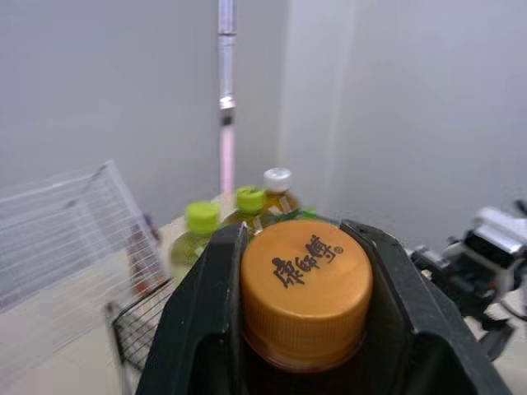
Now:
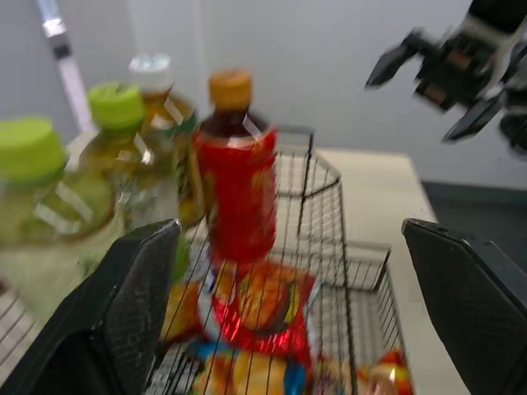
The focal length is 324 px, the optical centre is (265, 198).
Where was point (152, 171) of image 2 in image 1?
hidden
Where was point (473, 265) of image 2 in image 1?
on the gripper
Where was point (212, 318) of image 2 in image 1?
hidden
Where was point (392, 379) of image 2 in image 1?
out of view
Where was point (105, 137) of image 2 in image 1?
[238, 215]
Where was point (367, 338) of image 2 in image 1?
out of view
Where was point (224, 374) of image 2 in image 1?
out of view
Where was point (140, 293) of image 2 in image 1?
on the gripper
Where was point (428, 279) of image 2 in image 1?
on the gripper
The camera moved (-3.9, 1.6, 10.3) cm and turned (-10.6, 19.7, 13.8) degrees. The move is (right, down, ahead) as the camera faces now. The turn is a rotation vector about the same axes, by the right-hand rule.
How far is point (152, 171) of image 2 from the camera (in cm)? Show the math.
Match in image 1: hidden, so can't triangulate
Depth ≈ 21.1 cm
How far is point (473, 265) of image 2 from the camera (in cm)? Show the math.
Match in image 1: it moves with the camera, so can't triangulate
Depth ≈ 6.9 cm
